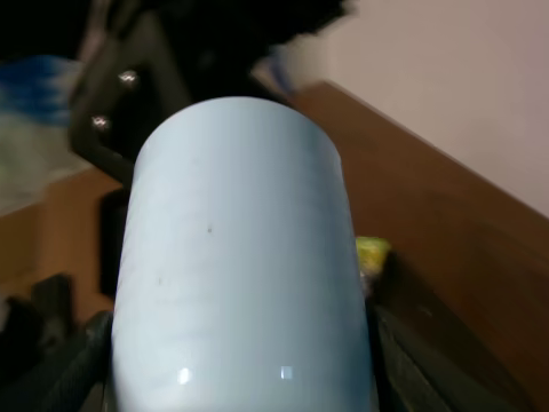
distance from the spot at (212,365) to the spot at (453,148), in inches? 29.7in
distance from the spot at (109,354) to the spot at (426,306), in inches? 19.7in
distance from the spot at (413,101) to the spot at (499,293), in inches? 16.5in
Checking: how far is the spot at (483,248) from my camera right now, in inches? 22.4in
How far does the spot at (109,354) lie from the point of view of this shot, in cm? 8.1cm
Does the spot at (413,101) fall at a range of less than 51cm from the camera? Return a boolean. False
